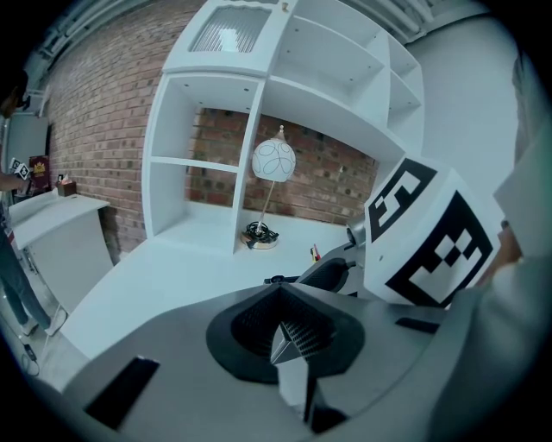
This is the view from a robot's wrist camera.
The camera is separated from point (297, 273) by 37.1 centimeters.
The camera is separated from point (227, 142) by 52.7 centimeters.
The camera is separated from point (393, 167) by 52.2 centimeters.
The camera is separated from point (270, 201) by 66.1 centimeters.
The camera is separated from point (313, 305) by 6.8 centimeters.
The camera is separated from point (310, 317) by 6.7 centimeters.
